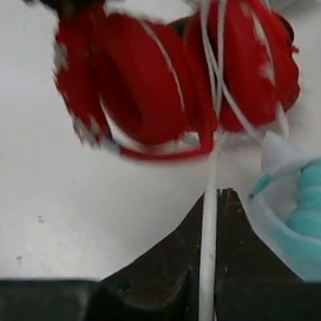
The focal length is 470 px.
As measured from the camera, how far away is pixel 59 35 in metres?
0.286

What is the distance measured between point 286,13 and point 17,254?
0.442 m

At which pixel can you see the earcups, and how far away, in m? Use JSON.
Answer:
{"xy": [161, 78], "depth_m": 0.277}

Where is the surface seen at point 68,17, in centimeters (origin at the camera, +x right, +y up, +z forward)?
(-5.2, 8.3, 27.7)

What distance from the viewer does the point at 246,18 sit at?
10.99 inches

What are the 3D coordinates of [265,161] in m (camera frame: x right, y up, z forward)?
(0.100, -0.001, 0.436)

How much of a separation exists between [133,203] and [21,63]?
238mm

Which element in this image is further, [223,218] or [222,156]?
[222,156]

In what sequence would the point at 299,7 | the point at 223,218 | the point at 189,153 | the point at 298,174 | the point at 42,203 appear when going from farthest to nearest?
the point at 299,7 > the point at 42,203 > the point at 298,174 > the point at 189,153 > the point at 223,218

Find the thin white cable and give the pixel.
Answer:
[218,27]

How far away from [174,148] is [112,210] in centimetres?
18.2

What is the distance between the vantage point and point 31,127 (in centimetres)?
53.2

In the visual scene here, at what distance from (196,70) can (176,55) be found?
0.66 inches

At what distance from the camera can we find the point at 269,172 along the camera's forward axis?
0.411 m

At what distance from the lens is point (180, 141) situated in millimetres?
313

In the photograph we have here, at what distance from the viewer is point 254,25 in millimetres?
277

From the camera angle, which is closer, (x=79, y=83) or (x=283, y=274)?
(x=283, y=274)

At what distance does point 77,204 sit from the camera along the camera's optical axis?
1.569 ft

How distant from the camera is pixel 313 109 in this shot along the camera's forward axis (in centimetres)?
52.1
